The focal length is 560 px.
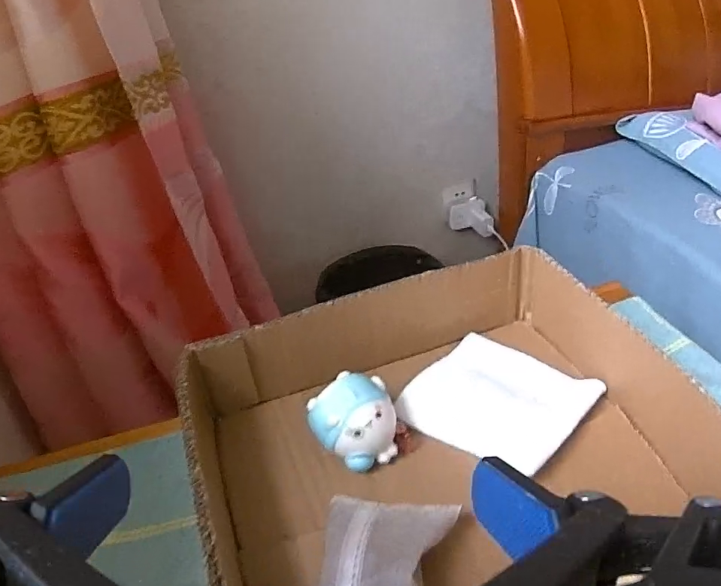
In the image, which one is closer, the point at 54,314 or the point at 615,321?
the point at 615,321

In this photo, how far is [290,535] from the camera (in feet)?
0.912

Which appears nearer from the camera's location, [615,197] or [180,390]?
[180,390]

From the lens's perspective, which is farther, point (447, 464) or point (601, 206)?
point (601, 206)

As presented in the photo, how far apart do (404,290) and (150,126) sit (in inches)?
13.99

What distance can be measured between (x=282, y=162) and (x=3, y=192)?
615 mm

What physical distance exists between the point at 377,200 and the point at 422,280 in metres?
0.810

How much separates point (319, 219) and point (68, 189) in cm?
64.5

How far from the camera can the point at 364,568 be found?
234 millimetres

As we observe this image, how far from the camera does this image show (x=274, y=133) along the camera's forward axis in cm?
100.6

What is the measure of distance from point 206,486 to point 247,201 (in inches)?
33.45

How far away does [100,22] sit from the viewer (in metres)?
0.472

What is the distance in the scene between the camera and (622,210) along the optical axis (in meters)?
0.847

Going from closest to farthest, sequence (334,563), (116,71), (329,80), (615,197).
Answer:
(334,563), (116,71), (615,197), (329,80)

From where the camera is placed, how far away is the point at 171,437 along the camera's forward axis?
0.365 m

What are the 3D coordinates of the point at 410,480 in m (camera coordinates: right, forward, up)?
(0.030, 0.306, -0.106)

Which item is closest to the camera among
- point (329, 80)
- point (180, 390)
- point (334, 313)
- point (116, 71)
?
point (180, 390)

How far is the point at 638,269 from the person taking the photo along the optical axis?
828mm

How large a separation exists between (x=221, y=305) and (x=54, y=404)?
238 millimetres

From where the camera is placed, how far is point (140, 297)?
59.2 centimetres

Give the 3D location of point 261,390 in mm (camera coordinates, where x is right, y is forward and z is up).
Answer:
(-66, 366, -65)

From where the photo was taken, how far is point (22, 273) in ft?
1.689

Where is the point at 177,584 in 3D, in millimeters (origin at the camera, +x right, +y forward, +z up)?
(-99, 269, -162)
